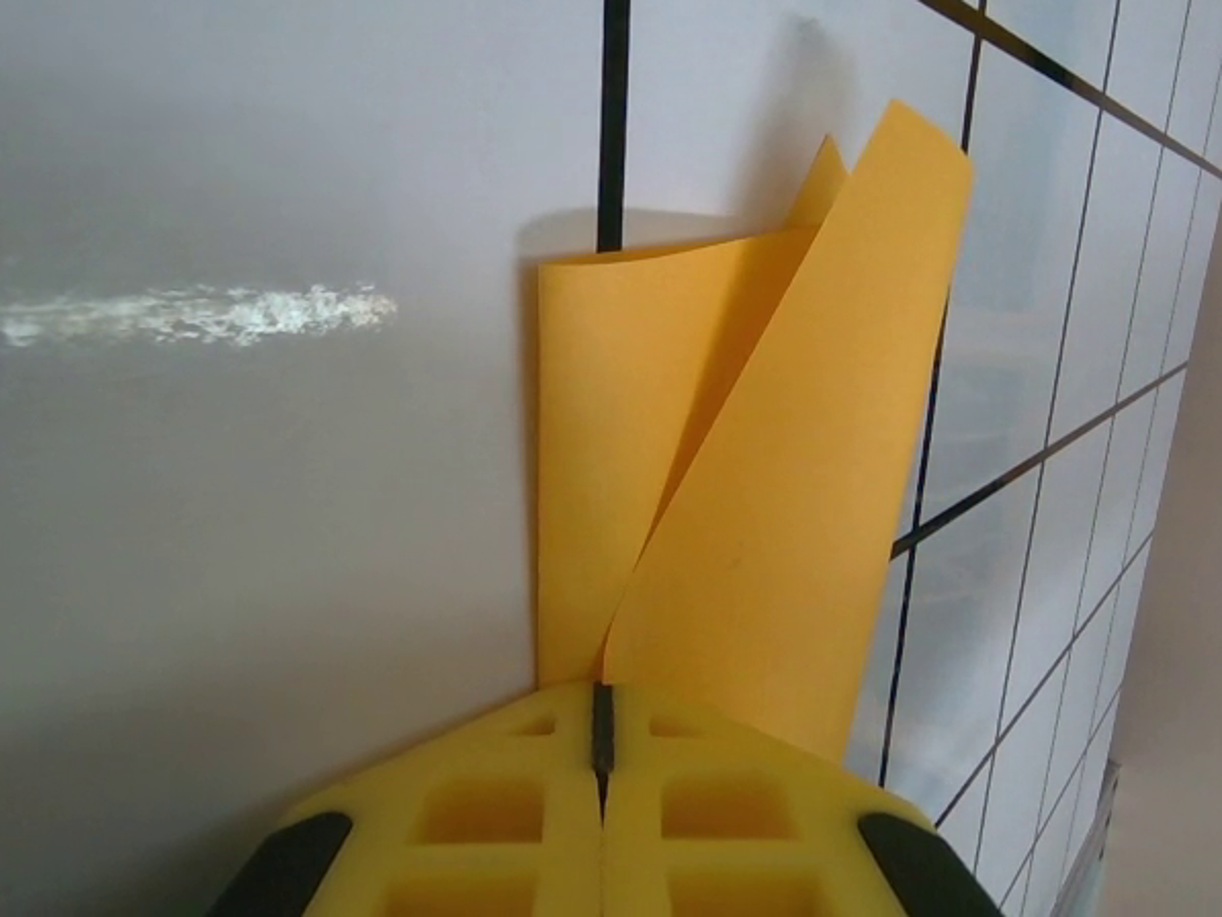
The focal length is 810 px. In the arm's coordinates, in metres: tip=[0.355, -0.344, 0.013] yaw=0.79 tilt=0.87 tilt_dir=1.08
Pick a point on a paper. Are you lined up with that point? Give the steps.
Paper: at (733, 385)
Where the gripper would land, going straight down: (578, 712)
Gap right in the image ≈ 0.021 m
Gap up in the image ≈ 0.037 m
Image right, in the arm's axes = (cos(yaw), sin(yaw)) = (cos(0.79), sin(0.79)) = (0.704, 0.710)
Image up, in the arm's axes = (-sin(yaw), cos(yaw)) = (-0.710, 0.704)
Move = gap right * image right + gap up * image up = 0.021 * (0.704, 0.710) + 0.037 * (-0.710, 0.704) = (-0.011, 0.041) m
Target = tip + move = (0.355, -0.344) + (-0.011, 0.041) = (0.344, -0.303) m
Length of the move = sqrt((-0.011)^2 + 0.041^2) = 0.042 m
Lined up (within 0.02 m)? 0.042 >= 0.02, so no
